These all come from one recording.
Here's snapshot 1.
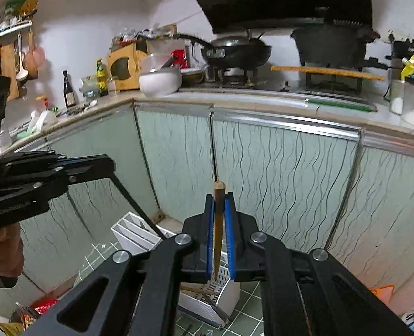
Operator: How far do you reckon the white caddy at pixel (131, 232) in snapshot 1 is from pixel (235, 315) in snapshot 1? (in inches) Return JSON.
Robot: {"estimate_in": 10.8}
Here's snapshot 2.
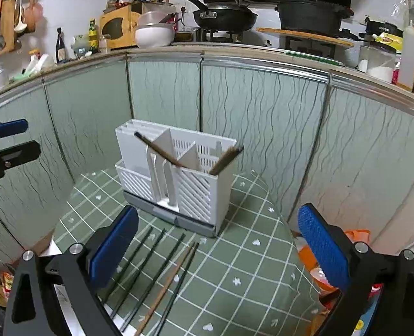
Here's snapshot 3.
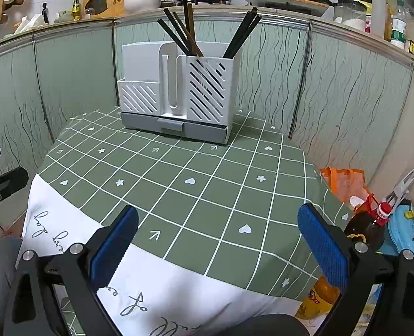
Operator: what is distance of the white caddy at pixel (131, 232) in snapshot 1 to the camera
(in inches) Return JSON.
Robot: {"estimate_in": 13.0}
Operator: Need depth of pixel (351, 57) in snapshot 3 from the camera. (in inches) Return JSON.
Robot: {"estimate_in": 17.7}
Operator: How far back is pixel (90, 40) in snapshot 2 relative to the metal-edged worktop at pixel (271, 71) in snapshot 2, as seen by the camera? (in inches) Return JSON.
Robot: {"estimate_in": 17.5}
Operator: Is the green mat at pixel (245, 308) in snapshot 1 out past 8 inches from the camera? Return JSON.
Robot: {"estimate": true}
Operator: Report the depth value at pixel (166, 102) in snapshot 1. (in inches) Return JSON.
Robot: {"estimate_in": 28.2}
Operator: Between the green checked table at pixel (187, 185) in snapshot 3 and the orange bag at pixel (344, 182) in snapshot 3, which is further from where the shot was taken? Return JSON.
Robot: {"estimate": "orange bag"}
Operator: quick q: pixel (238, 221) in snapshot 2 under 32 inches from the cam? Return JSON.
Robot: {"estimate": true}
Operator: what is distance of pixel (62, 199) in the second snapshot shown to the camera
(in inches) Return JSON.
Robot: {"estimate_in": 30.5}
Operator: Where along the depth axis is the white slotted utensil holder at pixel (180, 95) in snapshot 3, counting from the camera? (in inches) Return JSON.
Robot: {"estimate_in": 13.7}
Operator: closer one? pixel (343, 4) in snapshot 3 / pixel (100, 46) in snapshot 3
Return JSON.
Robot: {"estimate": "pixel (343, 4) in snapshot 3"}
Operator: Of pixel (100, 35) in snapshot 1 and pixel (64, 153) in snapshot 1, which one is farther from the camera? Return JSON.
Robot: {"estimate": "pixel (100, 35) in snapshot 1"}
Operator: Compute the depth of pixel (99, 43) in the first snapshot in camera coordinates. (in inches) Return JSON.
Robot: {"estimate_in": 40.7}
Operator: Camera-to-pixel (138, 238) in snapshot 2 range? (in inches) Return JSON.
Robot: {"estimate_in": 15.0}
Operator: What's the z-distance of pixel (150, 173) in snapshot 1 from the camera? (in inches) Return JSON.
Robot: {"estimate_in": 41.3}
